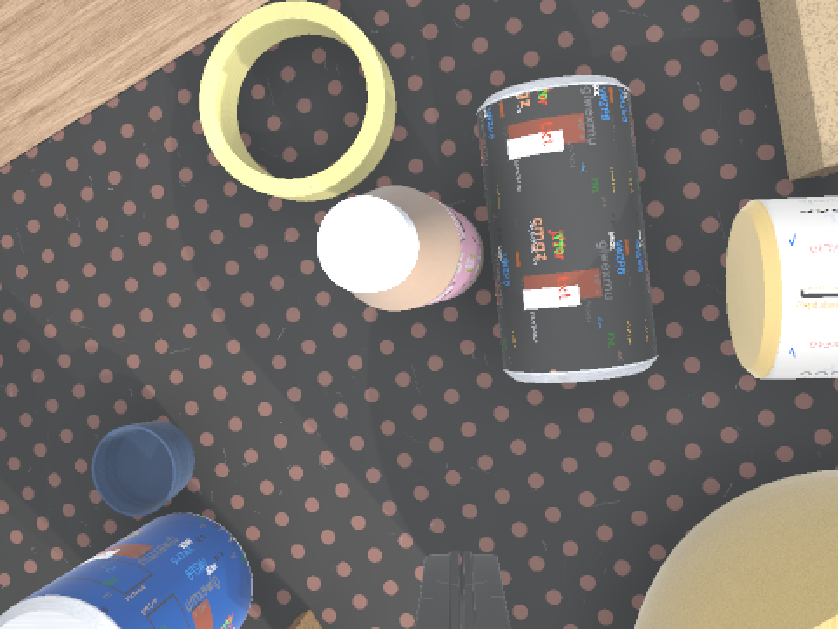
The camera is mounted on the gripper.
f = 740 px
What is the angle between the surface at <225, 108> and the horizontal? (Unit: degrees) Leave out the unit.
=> 90
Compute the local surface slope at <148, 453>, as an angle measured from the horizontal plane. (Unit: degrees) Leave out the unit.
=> 0
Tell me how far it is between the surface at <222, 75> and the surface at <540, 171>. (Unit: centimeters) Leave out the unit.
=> 17.0
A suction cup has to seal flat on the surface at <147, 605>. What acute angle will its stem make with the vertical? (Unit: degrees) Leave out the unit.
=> 90
